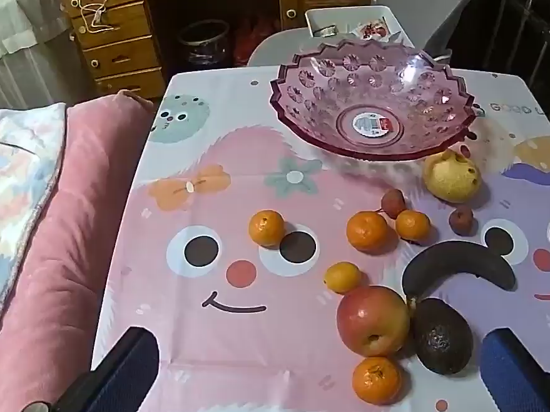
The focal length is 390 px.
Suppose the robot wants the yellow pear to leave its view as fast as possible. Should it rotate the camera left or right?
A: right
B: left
B
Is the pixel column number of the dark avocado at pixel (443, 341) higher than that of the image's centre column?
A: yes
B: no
A
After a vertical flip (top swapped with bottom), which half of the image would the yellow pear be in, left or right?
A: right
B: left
A
